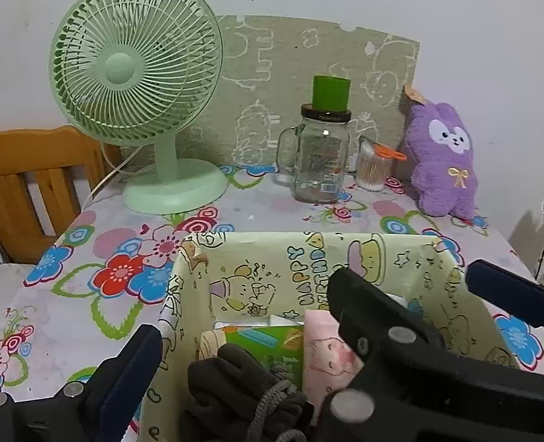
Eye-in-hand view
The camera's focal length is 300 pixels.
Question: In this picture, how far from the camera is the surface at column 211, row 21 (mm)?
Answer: The depth is 259 millimeters.

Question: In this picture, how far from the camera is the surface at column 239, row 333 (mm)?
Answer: The depth is 173 millimeters.

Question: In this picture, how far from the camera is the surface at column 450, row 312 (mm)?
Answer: The depth is 174 millimeters.

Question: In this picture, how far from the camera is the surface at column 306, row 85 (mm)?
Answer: The depth is 480 millimeters.

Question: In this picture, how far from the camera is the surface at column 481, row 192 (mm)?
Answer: The depth is 577 millimeters.

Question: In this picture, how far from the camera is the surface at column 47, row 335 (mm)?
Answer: The depth is 209 millimeters.

